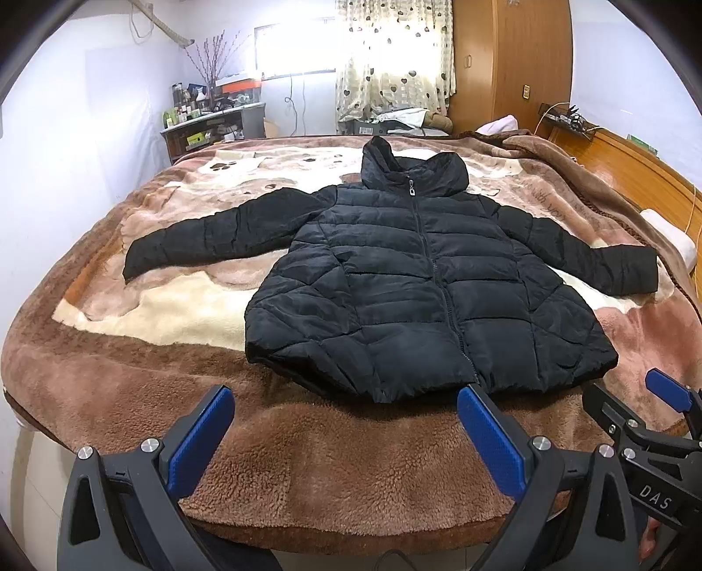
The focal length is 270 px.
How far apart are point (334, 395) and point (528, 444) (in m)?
0.211

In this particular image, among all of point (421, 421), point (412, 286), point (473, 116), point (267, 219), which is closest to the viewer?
point (421, 421)

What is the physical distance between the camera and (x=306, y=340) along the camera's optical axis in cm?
24.9

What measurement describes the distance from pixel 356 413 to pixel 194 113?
2.313 meters

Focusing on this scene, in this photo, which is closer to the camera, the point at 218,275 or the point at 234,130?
the point at 218,275

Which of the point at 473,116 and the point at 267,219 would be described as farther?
the point at 473,116

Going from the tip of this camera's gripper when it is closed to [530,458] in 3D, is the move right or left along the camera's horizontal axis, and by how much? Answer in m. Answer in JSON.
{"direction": "right", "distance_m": 0.055}

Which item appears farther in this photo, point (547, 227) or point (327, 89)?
point (327, 89)

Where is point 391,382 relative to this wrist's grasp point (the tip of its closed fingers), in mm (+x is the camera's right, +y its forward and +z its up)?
(42, 120, -37)

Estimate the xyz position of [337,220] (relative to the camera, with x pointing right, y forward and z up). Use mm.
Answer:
(-19, 487, 160)

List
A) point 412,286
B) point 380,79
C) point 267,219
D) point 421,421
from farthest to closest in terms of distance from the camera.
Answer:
1. point 380,79
2. point 267,219
3. point 412,286
4. point 421,421

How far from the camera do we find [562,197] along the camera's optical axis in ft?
1.889

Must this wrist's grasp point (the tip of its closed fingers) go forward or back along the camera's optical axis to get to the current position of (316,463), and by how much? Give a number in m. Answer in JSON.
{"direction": "forward", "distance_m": 0.082}

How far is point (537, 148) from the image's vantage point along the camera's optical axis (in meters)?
0.679

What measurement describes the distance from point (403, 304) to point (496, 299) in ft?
0.425

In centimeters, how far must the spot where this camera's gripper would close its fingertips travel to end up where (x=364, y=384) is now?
12.4

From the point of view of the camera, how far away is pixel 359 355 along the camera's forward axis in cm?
26.6

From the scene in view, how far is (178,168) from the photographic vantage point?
32.17 inches

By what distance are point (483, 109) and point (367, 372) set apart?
1615 mm

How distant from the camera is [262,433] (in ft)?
0.721

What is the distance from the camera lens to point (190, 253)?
451mm

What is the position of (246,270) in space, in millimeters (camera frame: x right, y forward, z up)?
(-172, 438, 62)

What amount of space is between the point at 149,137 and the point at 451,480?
227.6cm

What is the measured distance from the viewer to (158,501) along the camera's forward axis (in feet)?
0.134

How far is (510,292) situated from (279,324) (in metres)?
0.306

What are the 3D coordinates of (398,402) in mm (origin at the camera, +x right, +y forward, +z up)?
(51, 258, -97)

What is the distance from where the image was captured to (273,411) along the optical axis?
0.242m
